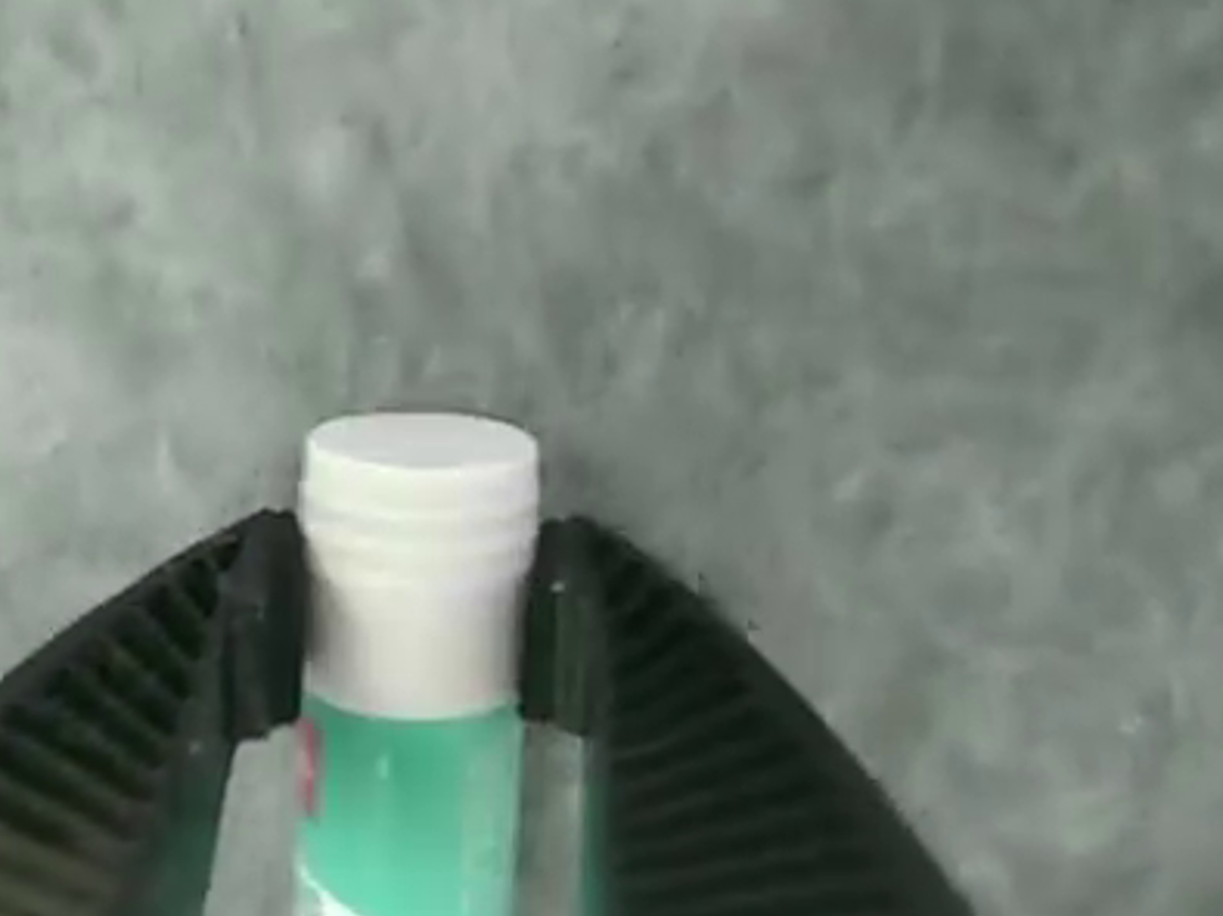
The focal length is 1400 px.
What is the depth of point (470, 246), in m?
0.125
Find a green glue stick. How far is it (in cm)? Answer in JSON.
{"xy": [417, 504], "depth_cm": 11.2}
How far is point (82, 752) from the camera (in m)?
0.099
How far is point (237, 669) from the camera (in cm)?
11.0
